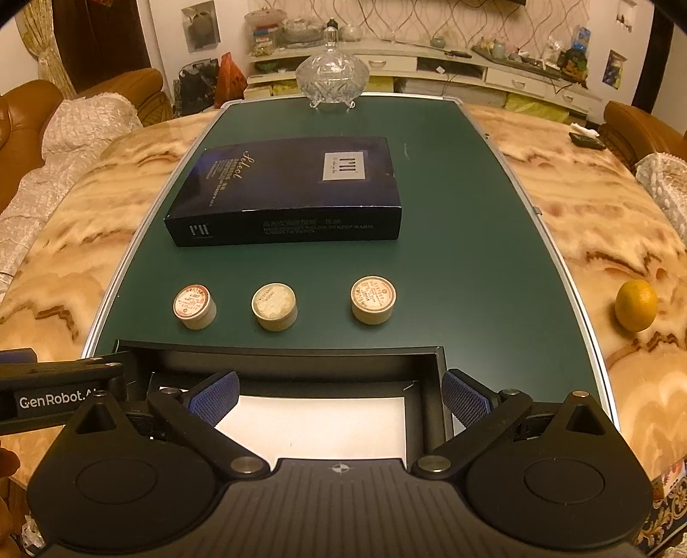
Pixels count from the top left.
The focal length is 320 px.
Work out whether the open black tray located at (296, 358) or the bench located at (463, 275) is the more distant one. the bench
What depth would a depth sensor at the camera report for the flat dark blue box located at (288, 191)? 35.4 centimeters
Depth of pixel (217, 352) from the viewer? 23.2 centimeters
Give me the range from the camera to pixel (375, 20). 153.7 centimeters
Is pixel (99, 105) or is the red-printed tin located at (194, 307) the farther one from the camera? pixel (99, 105)
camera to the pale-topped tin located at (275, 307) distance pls 29.5 centimeters
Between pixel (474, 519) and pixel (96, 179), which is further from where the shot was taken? pixel (96, 179)
